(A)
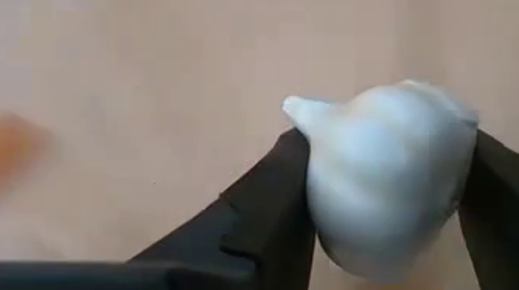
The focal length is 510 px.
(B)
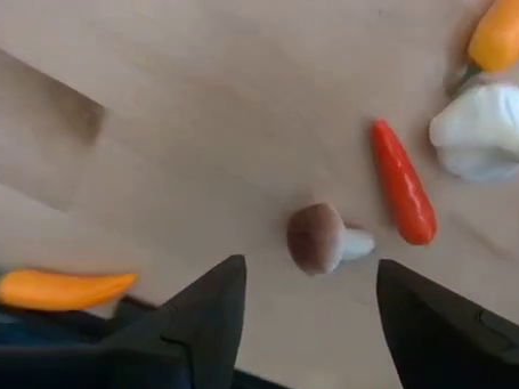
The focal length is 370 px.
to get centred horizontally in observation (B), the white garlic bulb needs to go left.
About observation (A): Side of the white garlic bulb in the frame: right.
